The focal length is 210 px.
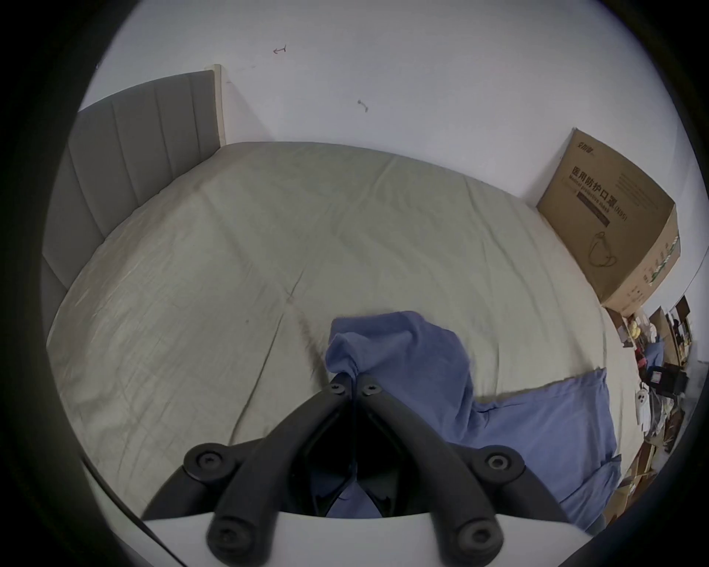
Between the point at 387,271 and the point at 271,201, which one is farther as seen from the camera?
the point at 271,201

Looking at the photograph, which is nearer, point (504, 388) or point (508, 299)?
point (504, 388)

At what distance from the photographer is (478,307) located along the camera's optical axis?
0.271 m

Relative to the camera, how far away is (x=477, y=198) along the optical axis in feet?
1.806

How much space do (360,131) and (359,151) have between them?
111mm

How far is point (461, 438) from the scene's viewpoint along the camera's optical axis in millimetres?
154

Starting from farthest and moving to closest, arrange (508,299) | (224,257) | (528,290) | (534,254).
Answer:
(534,254) → (528,290) → (508,299) → (224,257)

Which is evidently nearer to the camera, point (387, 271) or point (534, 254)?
point (387, 271)

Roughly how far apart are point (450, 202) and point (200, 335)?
0.576 metres

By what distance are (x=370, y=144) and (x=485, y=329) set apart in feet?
2.508

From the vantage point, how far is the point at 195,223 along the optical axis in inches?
12.08

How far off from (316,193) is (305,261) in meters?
0.201

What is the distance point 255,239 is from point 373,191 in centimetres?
27.9

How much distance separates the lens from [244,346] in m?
0.195

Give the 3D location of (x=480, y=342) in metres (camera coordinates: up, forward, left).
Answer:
(-0.076, 0.234, -0.163)

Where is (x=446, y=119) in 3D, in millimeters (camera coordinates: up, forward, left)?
(614, 573, -340)

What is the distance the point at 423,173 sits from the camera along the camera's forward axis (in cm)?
58.8

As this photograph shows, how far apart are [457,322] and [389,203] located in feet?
0.918

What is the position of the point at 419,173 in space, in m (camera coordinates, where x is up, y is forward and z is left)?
(0.347, 0.579, -0.203)

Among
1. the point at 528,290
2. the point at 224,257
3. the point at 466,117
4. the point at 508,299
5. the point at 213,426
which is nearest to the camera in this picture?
the point at 213,426

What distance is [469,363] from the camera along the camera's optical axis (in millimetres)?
211

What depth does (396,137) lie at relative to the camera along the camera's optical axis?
0.664m

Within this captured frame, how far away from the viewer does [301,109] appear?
0.596 m
